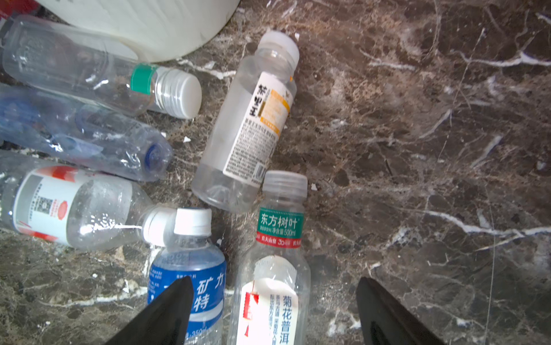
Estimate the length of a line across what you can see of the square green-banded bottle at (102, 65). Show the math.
True size ≈ 5.7 cm
Opposite edges: (92, 102), (111, 38)
Apparent size = √((111 − 92)² + (102 − 38)²) = 67 px
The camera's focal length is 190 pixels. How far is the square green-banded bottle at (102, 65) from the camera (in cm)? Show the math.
Depth = focal length × true size / apparent size = 190 × 5.7 / 67 = 16.2 cm
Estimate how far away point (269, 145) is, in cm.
16.8
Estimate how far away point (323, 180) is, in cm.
20.4
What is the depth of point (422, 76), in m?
0.204
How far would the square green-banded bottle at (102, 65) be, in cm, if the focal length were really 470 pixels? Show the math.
Depth = focal length × true size / apparent size = 470 × 5.7 / 67 = 40.0 cm
